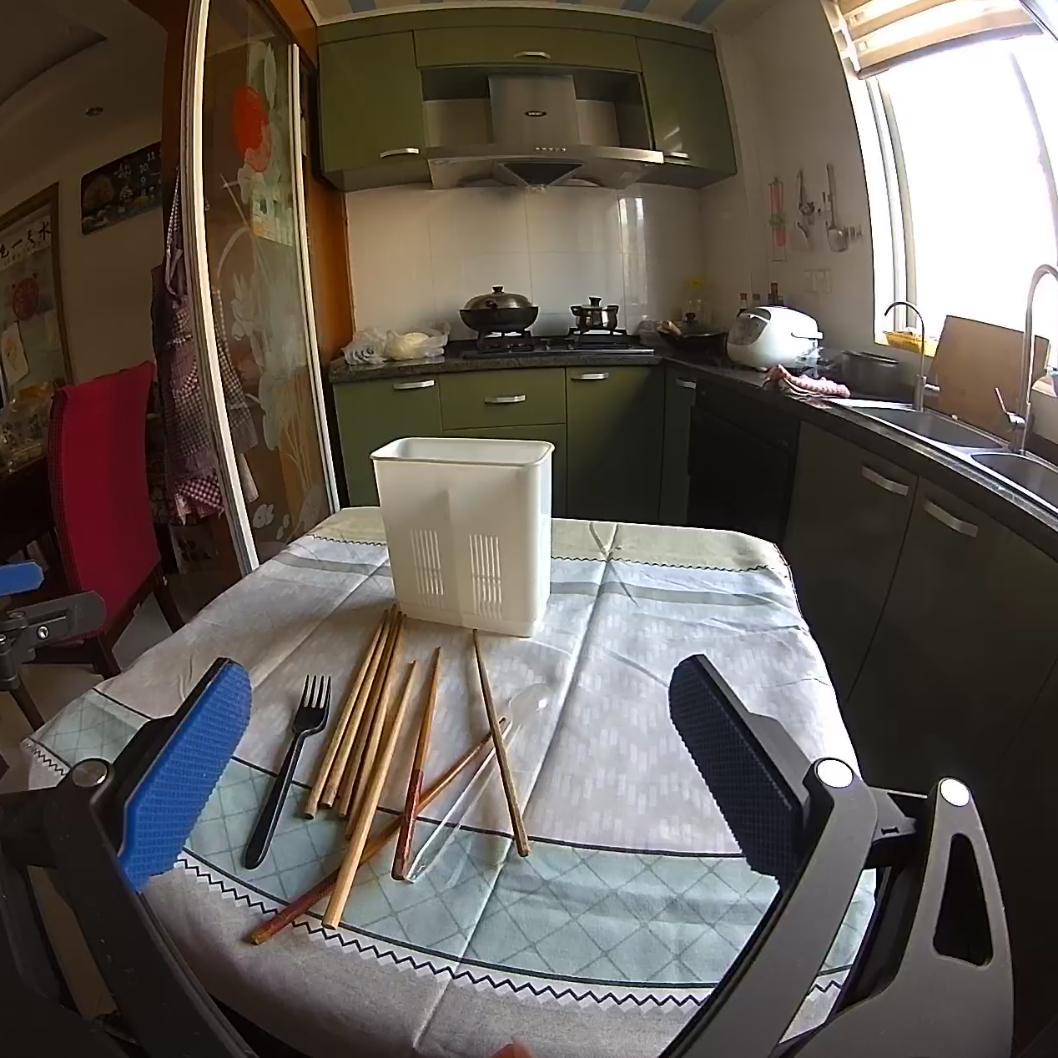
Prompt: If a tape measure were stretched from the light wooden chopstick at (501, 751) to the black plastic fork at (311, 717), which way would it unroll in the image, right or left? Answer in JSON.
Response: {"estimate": "left"}

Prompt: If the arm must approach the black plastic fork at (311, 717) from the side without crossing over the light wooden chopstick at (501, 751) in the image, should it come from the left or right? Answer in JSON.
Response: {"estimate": "left"}

